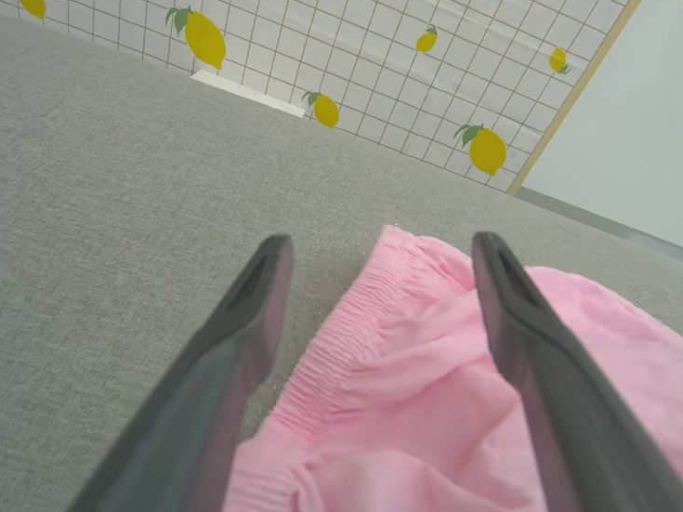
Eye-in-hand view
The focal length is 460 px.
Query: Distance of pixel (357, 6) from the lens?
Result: 745 millimeters.
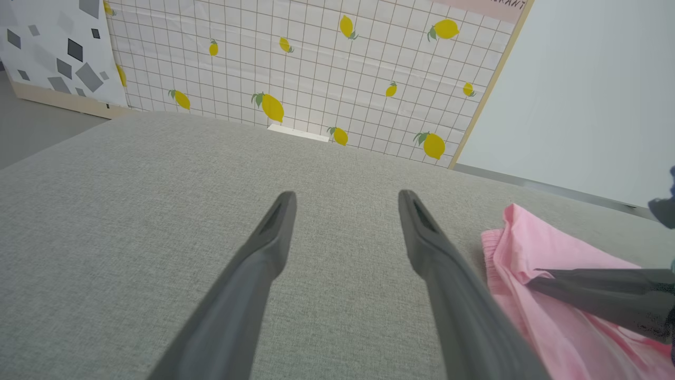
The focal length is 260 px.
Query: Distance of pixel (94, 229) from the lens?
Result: 202 millimeters.
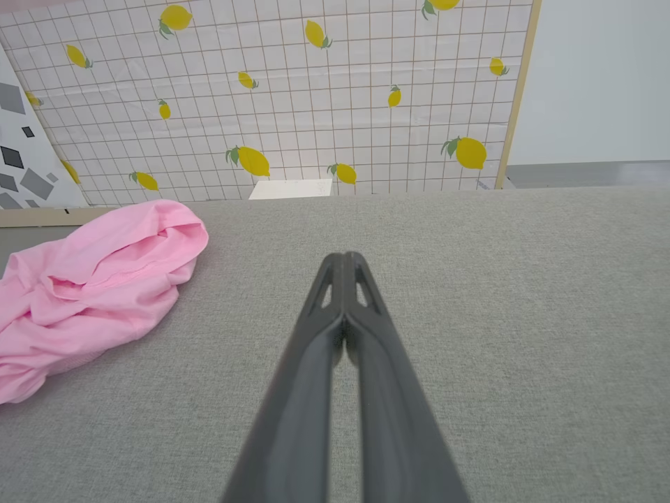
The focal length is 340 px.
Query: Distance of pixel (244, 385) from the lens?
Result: 237 millimeters.
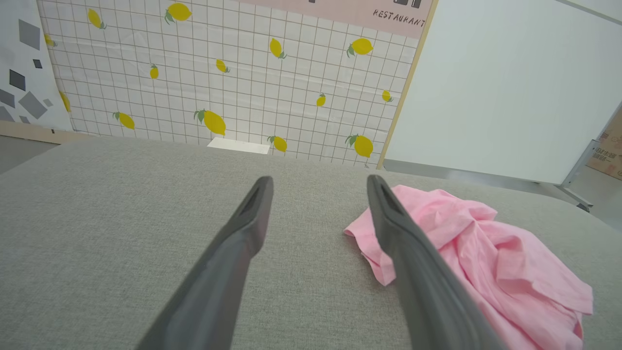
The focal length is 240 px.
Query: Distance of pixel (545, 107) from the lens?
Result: 1026 millimeters.
